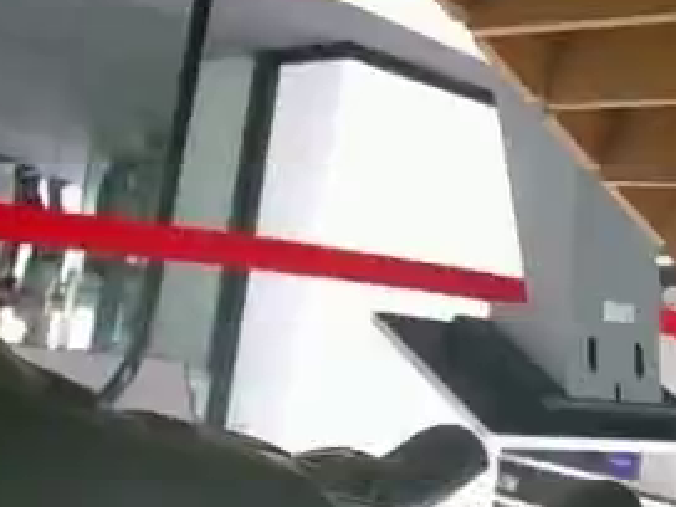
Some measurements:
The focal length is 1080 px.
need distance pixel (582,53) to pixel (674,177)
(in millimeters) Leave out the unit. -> 36
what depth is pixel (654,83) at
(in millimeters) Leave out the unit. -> 219
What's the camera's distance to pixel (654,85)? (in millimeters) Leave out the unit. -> 219
